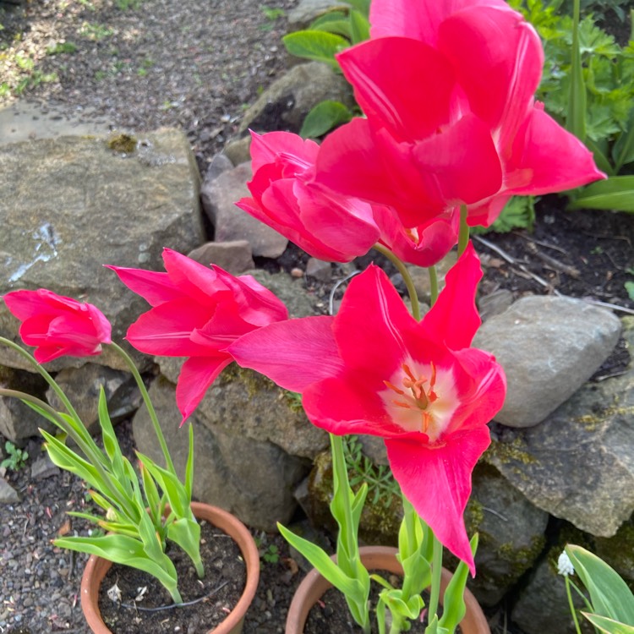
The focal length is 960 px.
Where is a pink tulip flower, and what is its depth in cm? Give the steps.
Position in the image: (396, 385)
Opposite edges: (325, 316), (472, 572)
Size in the image = sqrt((472 - 325)**2 + (572 - 316)**2) = 295 px
Physical size ~ 12.5 cm
Distance from the camera = focal length * physical size / size in the image = 960 * 12.5 / 295 = 40.7 cm
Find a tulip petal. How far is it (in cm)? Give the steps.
Position in the image: (439, 483)
Opposite edges: (433, 446), (473, 575)
Size in the image = sqrt((473 - 433)**2 + (575 - 446)**2) = 135 px
Physical size ~ 5.4 cm
Distance from the camera = focal length * physical size / size in the image = 960 * 5.4 / 135 = 38.4 cm
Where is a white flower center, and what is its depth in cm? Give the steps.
Position in the image: (421, 398)
Opposite edges: (396, 371), (447, 425)
Size in the image = sqrt((447 - 396)**2 + (425 - 371)**2) = 74 px
Physical size ~ 3.4 cm
Distance from the camera = focal length * physical size / size in the image = 960 * 3.4 / 74 = 44.1 cm
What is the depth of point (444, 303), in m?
0.400
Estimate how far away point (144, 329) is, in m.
0.449
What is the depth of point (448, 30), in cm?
35.3
